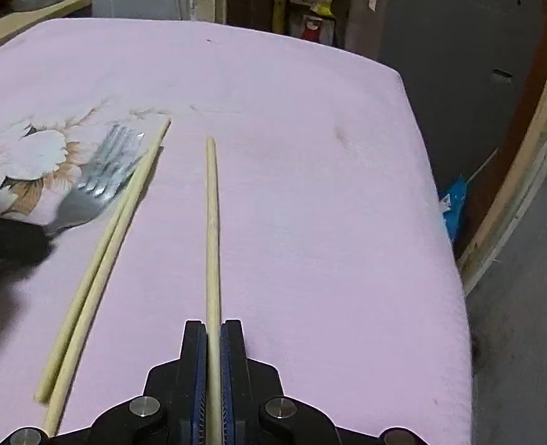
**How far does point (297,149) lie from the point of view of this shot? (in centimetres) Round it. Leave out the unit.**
23

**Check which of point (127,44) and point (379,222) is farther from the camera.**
point (127,44)

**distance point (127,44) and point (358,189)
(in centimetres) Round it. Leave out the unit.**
28

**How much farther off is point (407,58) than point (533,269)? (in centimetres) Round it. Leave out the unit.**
17

